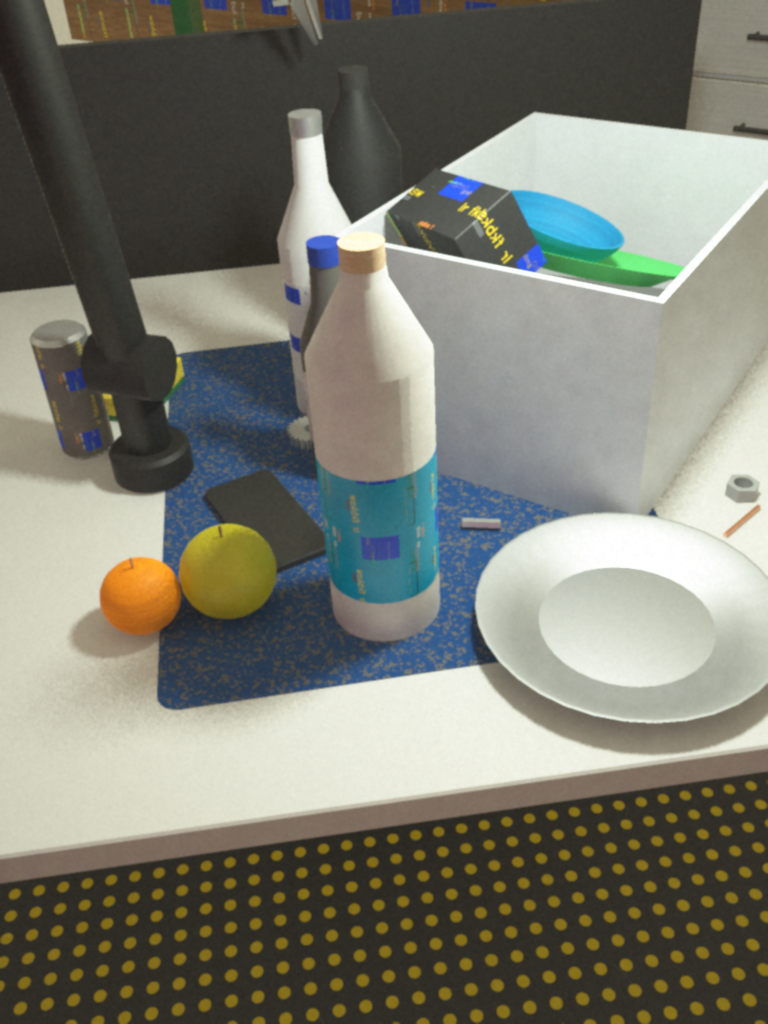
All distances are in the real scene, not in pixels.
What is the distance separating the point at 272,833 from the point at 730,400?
66.2 centimetres

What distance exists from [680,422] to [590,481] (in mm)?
106

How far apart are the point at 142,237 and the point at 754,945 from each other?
4.084 ft

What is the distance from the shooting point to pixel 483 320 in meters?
0.844

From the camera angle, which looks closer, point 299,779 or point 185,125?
point 299,779

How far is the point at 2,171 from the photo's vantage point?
1.336m

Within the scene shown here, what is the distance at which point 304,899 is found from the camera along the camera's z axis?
1350mm

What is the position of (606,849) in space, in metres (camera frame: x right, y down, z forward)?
(0.308, 0.467, 1.386)

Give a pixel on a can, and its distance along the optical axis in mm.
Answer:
(70, 390), 969 mm

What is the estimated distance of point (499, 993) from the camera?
1234mm

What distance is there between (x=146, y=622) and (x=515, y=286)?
0.397 metres

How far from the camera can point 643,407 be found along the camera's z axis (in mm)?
804

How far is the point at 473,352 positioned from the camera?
0.868 meters

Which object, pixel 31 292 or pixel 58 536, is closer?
pixel 58 536

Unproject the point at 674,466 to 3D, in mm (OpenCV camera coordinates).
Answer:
(270, -42, 933)

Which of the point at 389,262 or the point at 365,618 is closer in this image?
the point at 365,618

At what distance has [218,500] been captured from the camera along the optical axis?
93.8 cm

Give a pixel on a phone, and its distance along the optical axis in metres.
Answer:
[269, 516], 0.914 metres

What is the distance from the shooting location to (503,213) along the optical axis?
0.838 metres
